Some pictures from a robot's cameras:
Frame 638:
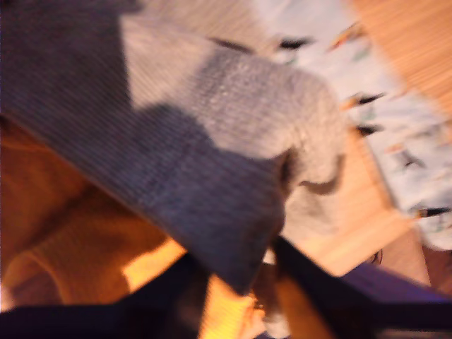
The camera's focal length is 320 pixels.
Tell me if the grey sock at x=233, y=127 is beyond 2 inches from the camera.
yes
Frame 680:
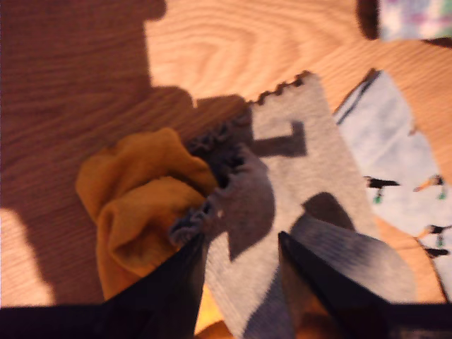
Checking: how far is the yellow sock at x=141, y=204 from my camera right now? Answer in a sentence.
From the viewpoint of this photo, the yellow sock at x=141, y=204 is 6 inches away.
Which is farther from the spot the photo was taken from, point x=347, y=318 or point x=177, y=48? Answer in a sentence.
As for point x=347, y=318 and point x=177, y=48, the farther away is point x=177, y=48.
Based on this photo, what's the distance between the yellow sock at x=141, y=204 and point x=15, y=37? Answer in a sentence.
The yellow sock at x=141, y=204 and point x=15, y=37 sit about 4 inches from each other.
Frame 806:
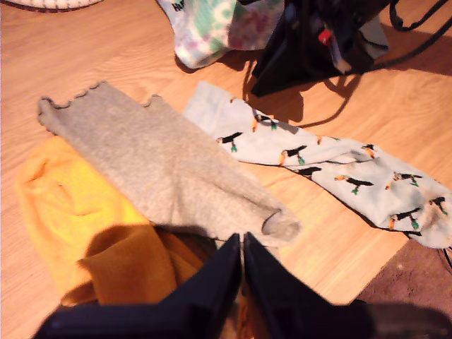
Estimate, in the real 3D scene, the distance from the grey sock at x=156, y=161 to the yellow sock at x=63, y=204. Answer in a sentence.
The grey sock at x=156, y=161 and the yellow sock at x=63, y=204 are 3 inches apart.
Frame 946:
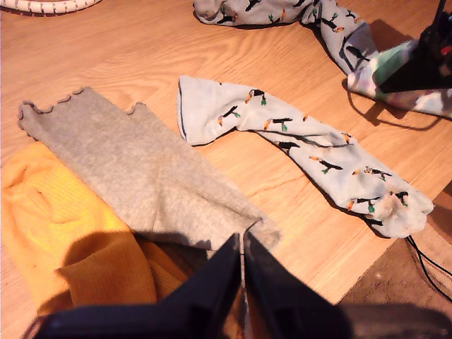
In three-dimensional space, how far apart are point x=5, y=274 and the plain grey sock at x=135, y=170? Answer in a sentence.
Measured point to point, point x=5, y=274 and the plain grey sock at x=135, y=170 are 5 inches apart.
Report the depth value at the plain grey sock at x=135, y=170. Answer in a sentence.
The estimated depth of the plain grey sock at x=135, y=170 from the camera is 10 inches.
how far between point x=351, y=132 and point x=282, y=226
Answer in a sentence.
Going straight from point x=351, y=132 to point x=282, y=226 covers 6 inches.
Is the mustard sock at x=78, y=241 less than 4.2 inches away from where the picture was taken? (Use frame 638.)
no
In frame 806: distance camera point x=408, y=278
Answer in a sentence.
The camera sees point x=408, y=278 at a depth of 41 inches.
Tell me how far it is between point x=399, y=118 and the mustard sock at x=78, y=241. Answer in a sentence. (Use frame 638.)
A straight line from point x=399, y=118 to the mustard sock at x=78, y=241 would be 8 inches long.
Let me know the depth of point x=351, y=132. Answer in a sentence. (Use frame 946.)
Point x=351, y=132 sits 14 inches from the camera.
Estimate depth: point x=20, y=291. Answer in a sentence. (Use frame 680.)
The depth of point x=20, y=291 is 7 inches.
